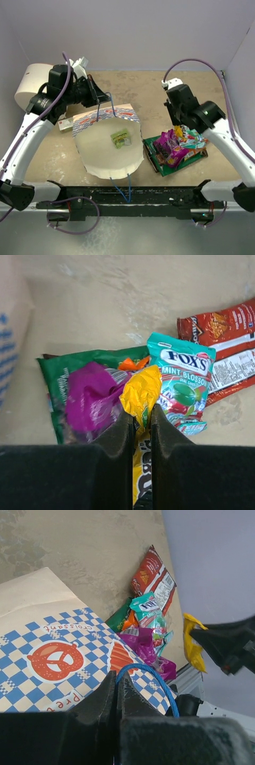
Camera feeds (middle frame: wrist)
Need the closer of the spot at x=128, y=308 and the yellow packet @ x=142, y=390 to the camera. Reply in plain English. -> The nearer to the camera, of the spot at x=128, y=308 and the yellow packet @ x=142, y=390, is the yellow packet @ x=142, y=390.
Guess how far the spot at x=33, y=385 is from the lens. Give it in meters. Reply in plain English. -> The spot at x=33, y=385 sits 0.374 m from the camera.
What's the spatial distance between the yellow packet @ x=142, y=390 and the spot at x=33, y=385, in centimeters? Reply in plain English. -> Straight-line distance, the yellow packet @ x=142, y=390 to the spot at x=33, y=385: 29.8 cm.
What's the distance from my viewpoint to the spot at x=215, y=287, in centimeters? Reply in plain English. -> The spot at x=215, y=287 sits 39.5 cm from the camera.
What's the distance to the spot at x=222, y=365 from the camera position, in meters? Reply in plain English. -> The depth of the spot at x=222, y=365 is 0.396 m.
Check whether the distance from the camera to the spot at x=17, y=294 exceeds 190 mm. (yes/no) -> yes
